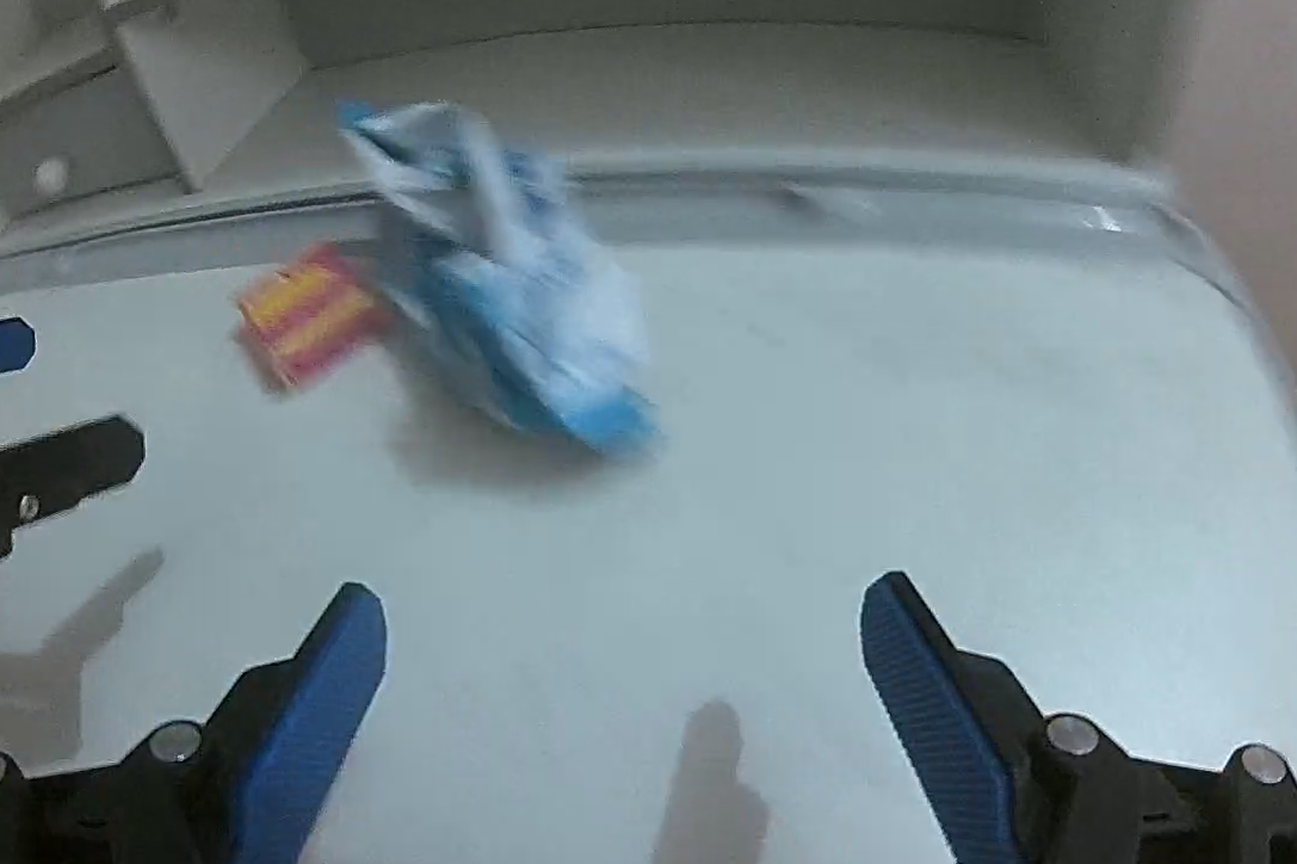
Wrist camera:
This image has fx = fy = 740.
The packet seen at [307, 320] is the destination. Which way should the wrapper seen at [510, 297] be pushed: left or right?
=> Left.
Is the wrapper seen at [510, 297] too wide for the fingers, given they open to 4 centimeters? (Y/N)
=> Y.
